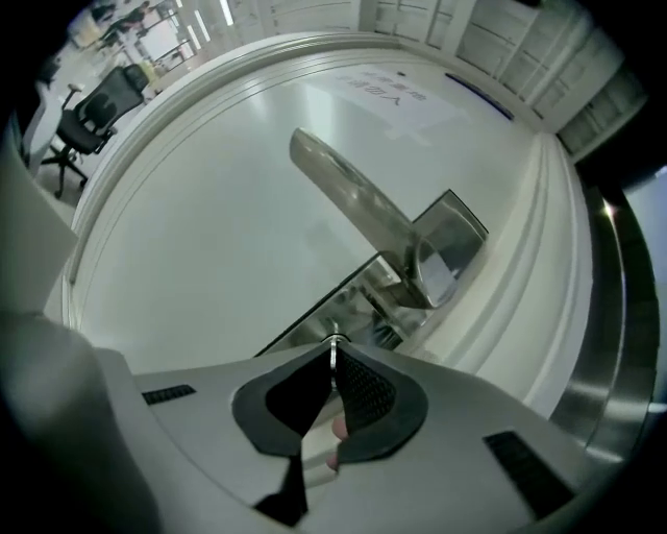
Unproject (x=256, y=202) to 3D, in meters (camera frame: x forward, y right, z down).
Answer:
(0.148, -0.082, -0.065)

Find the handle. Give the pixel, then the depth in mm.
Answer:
[354, 198], 74 mm

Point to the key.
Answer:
(335, 350)

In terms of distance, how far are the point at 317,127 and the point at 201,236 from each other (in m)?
0.200

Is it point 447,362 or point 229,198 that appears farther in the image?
point 229,198

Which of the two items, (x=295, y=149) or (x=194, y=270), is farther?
(x=194, y=270)

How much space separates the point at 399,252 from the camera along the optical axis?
7.0 cm

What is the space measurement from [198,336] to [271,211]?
0.477ft

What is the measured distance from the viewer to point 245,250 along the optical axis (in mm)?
137

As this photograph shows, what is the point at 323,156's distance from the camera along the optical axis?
0.248 ft

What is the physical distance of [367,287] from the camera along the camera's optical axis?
0.396 feet

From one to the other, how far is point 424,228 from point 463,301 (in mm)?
75

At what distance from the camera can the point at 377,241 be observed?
7.6 centimetres

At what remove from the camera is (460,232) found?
0.131 metres

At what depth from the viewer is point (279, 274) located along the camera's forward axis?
131mm

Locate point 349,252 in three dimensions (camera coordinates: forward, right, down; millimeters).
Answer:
(134, 12, -11)

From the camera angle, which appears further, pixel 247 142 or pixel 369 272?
pixel 247 142

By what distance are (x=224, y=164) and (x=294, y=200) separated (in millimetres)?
131

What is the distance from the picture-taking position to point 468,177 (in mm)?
153
